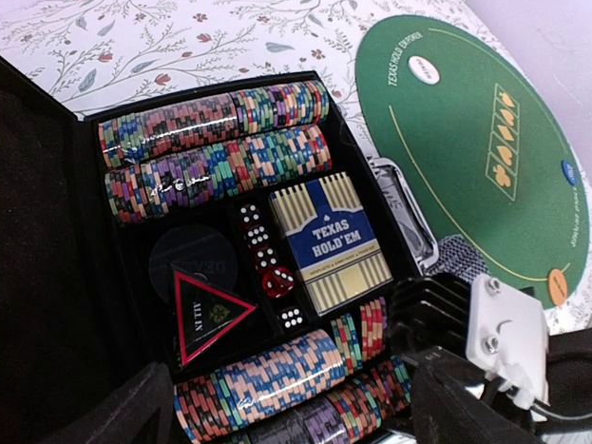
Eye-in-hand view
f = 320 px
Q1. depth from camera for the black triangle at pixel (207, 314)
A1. Roughly 19.1 centimeters from the viewpoint.

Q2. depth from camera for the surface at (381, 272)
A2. Roughly 23.2 centimeters from the viewpoint.

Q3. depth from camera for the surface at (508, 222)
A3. Roughly 32.6 centimeters from the viewpoint.

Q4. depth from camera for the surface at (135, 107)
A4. Roughly 21.1 centimeters from the viewpoint.

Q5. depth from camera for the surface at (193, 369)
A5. Roughly 18.0 centimeters from the viewpoint.

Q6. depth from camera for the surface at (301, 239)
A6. Roughly 22.1 centimeters from the viewpoint.

